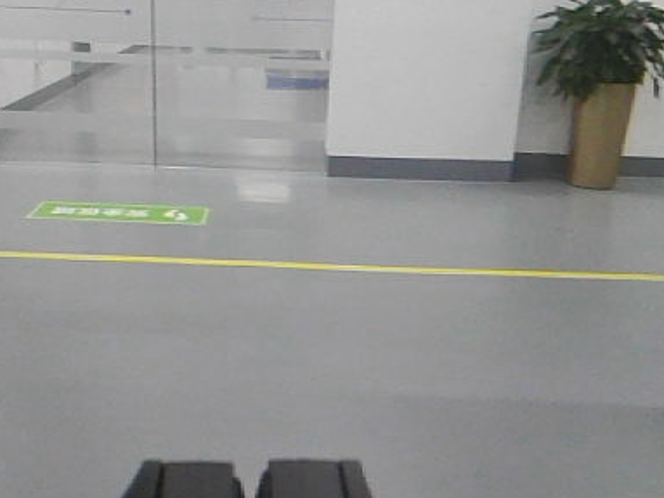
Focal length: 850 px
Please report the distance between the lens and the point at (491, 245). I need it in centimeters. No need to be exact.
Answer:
approximately 347 centimeters
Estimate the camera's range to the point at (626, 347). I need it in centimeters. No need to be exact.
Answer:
approximately 259 centimeters
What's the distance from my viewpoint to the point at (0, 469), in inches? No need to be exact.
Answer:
approximately 68 inches
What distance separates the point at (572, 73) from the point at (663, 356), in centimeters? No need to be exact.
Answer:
approximately 209 centimeters
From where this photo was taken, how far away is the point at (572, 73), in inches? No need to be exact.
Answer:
approximately 169 inches
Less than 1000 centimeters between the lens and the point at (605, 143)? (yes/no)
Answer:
yes
